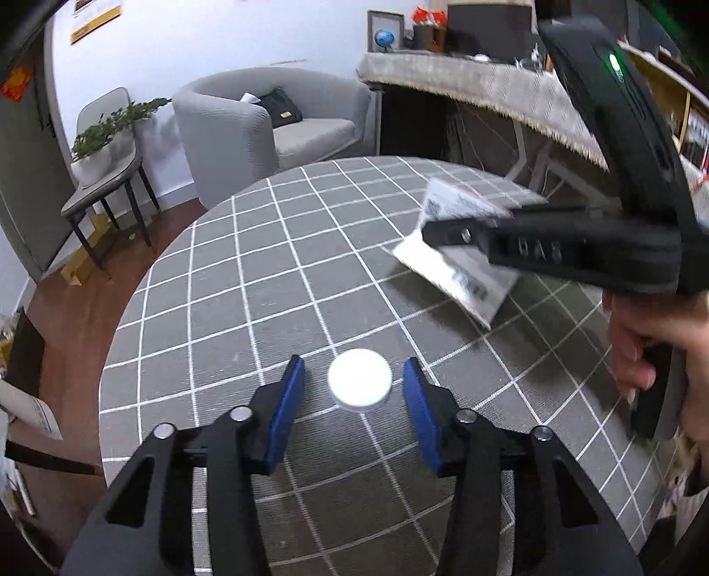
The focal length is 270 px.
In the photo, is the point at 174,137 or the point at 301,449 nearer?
the point at 301,449

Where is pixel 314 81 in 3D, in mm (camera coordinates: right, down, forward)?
(-170, -965, 955)

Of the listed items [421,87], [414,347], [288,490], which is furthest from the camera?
[421,87]

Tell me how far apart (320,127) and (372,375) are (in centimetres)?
109.6

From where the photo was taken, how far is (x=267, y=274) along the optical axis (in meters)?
0.179

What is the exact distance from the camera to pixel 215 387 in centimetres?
12.5

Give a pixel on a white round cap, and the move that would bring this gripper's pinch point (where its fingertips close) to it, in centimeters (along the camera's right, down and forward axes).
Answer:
(360, 378), offset (0.4, 0.4, -0.9)

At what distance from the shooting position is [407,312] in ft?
0.520

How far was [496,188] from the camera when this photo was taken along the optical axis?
27.2 cm

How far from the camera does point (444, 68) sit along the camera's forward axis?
29.58 inches

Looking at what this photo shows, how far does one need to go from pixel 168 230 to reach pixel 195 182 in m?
0.379

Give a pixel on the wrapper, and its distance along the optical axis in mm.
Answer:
(461, 275), 153 mm

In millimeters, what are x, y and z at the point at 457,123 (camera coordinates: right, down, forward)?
(631, -1017, 1312)

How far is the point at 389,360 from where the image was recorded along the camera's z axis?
5.44 inches

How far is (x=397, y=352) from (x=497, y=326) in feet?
0.221

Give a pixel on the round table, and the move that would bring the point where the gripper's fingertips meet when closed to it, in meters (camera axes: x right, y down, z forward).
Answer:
(266, 275), offset (-0.058, -0.047, 0.048)

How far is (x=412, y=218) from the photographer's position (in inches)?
8.78

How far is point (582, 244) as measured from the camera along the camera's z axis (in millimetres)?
61

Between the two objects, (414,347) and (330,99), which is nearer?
(414,347)

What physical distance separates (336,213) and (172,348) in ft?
0.543
